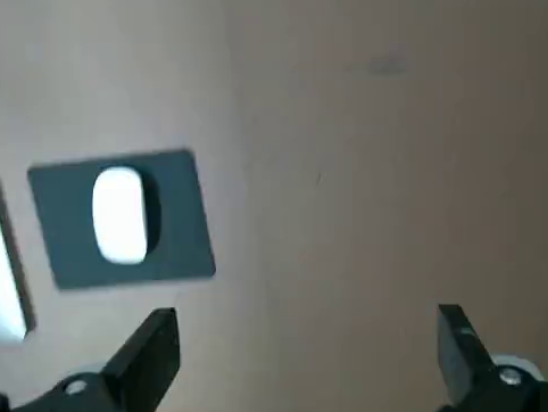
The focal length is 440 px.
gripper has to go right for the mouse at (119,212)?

no

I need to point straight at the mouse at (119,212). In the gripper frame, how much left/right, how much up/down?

left: 24.4cm; down: 5.4cm

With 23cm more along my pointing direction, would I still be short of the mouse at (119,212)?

yes

